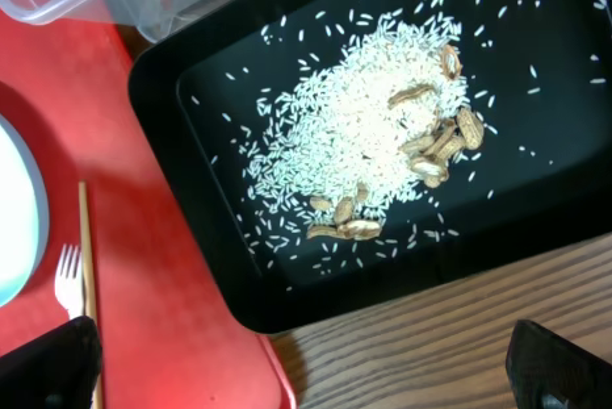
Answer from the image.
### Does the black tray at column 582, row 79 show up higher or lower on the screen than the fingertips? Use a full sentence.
The black tray at column 582, row 79 is higher in the picture.

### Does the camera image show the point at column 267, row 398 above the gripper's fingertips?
No.

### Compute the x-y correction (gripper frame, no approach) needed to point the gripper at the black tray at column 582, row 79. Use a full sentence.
To line the gripper up with the black tray at column 582, row 79 in its own frame, it should move 152 millimetres to the right and 26 millimetres up.

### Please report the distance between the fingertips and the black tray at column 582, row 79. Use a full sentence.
Measured at the fingertips, my distance to the black tray at column 582, row 79 is 225 millimetres.

